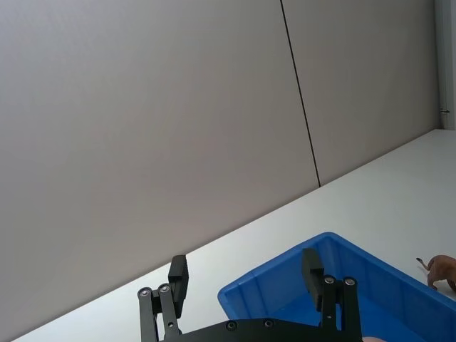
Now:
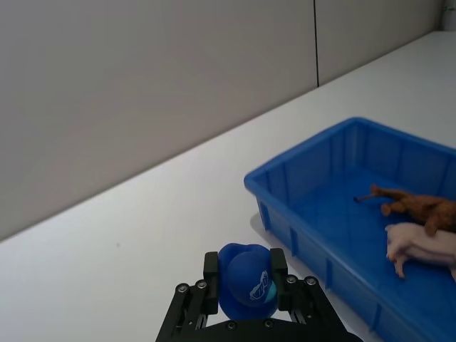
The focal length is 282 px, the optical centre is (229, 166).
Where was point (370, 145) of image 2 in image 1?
[343, 260]
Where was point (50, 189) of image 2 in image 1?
[71, 287]
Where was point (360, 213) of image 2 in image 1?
hidden
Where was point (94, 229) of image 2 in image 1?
[99, 329]
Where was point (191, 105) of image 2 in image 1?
[197, 211]
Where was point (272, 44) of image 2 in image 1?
[270, 155]
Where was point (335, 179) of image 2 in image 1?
hidden
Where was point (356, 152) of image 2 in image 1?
[334, 264]
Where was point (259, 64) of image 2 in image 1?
[259, 172]
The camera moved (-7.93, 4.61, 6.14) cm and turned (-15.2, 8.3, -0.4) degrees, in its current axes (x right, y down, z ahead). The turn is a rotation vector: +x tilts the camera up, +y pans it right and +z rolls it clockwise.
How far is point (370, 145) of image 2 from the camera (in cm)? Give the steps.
In image 1: (343, 260)
Lens distortion: small
Corrected for the turn = (343, 260) rotated by (15.2, -8.3, 0.4) degrees = (293, 180)
Parallax in x = 293 - 370 = -77 px
Pixels from centre = 293 - 229 = 64 px
Depth = (focal length * move right - pixels from centre * move ahead) / parallax = (282 * (-7.93) - 64 * 6.14) / (-77) = (-2236.26 - 392.96) / (-77) = -2629.22 / (-77) = 34.1 cm
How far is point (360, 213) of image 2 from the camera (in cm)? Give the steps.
In image 1: hidden, so can't triangulate
Depth by eye: about 31.1 cm
